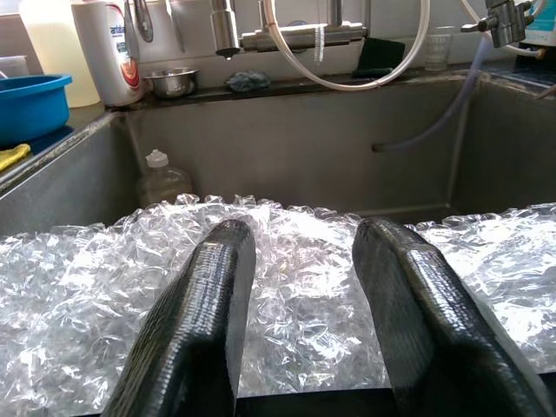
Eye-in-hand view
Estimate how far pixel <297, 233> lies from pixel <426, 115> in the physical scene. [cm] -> about 49.6 cm
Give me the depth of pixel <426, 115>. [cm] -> about 54.8 cm
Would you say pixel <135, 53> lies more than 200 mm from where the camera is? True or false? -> true
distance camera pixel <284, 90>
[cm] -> about 52.3 cm
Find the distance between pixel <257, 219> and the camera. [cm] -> about 13.7 cm
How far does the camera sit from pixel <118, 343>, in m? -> about 0.108 m
